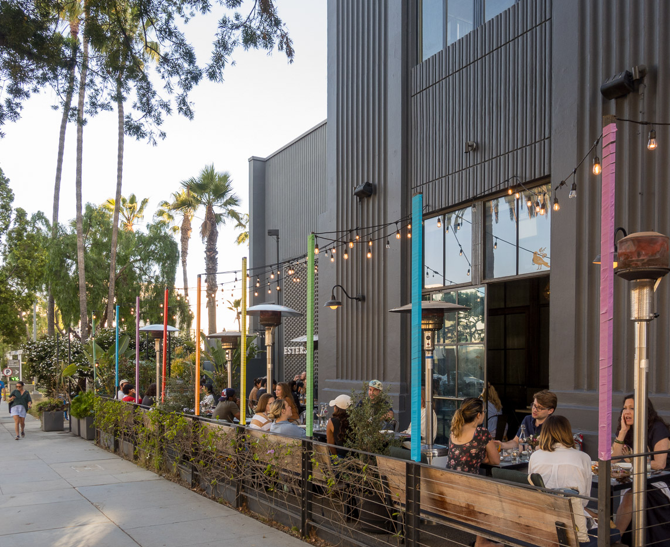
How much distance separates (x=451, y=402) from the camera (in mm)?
11411

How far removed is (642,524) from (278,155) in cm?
2165

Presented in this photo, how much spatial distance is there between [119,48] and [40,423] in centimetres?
1658

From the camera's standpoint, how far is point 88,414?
15.0 m

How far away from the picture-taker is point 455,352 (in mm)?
11314

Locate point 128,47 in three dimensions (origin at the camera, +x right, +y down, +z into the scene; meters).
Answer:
(-2.41, -2.61, 7.19)

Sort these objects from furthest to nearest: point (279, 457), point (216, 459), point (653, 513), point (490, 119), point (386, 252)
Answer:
point (386, 252), point (490, 119), point (216, 459), point (279, 457), point (653, 513)

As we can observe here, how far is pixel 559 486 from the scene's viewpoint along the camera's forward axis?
4550 mm

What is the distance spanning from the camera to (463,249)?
11048 millimetres

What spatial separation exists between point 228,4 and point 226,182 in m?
24.4

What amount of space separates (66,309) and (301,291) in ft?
45.4

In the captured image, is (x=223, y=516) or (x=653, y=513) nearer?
(x=653, y=513)

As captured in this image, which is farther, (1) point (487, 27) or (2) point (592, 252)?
(1) point (487, 27)

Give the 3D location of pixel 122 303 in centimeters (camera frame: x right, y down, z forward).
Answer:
(-1063, 151, 3024)

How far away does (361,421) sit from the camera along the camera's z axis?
6358 millimetres

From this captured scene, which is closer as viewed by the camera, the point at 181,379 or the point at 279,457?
the point at 279,457

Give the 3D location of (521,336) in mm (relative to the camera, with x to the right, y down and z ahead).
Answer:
(4411, 1512, 14563)

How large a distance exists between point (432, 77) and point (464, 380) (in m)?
5.70

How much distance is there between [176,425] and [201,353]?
1158cm

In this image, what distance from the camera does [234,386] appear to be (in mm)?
19907

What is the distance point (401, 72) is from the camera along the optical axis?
1254 centimetres

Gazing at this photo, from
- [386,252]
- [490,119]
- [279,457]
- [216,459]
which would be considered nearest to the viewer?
[279,457]

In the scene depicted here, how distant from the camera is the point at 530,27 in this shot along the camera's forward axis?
9.57 metres
